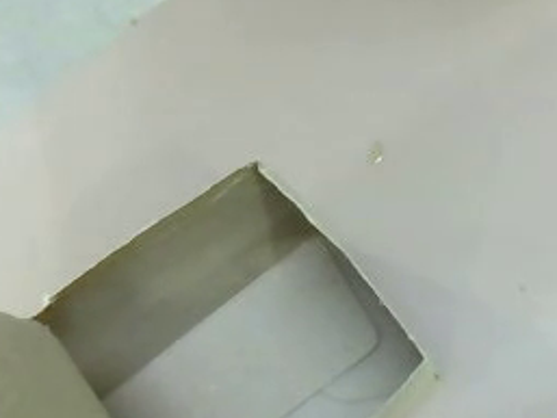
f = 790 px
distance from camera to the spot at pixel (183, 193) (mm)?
354
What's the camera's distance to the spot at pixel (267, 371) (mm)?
318
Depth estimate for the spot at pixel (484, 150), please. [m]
0.323
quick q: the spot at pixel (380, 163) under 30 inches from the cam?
yes
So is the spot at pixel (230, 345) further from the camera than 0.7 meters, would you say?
no
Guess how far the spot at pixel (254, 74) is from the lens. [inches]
14.3
